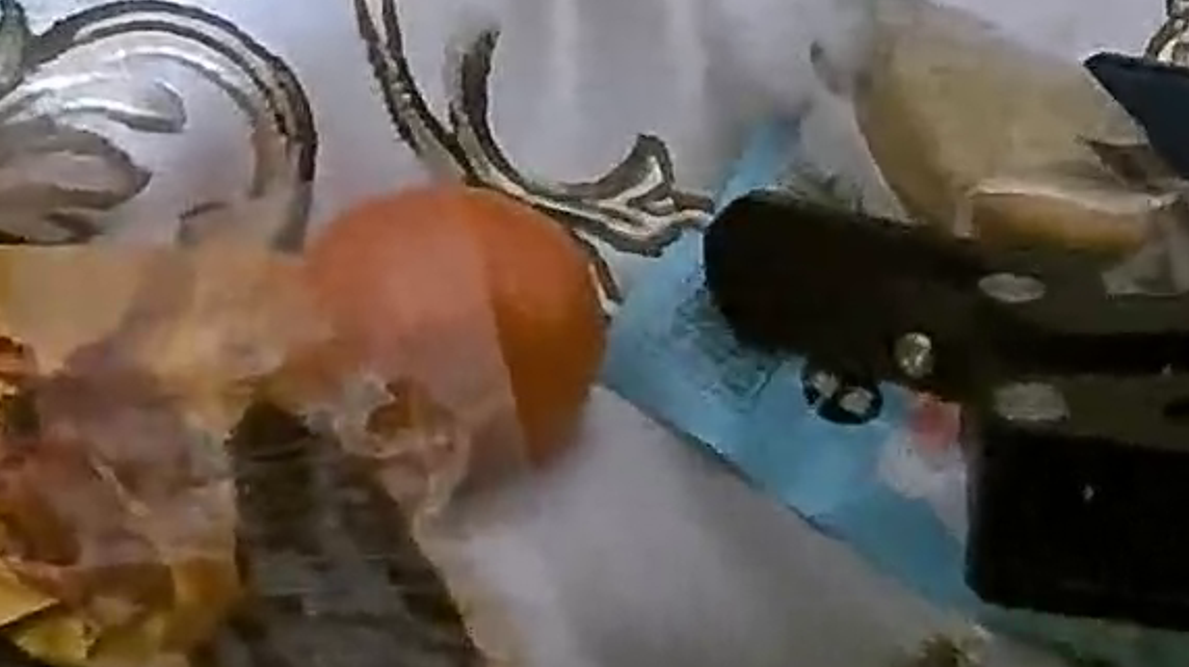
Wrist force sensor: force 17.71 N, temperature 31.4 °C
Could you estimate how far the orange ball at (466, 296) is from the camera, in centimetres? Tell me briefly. Depth: 17.0 cm.
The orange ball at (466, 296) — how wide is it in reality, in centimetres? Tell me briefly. Somewhere near 3.6 cm.
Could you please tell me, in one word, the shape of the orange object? Round
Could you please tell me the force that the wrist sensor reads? 17.71 N
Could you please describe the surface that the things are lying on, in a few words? A pale surface with scroll patterns
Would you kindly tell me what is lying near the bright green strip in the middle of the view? The strip is blue, not bright green.
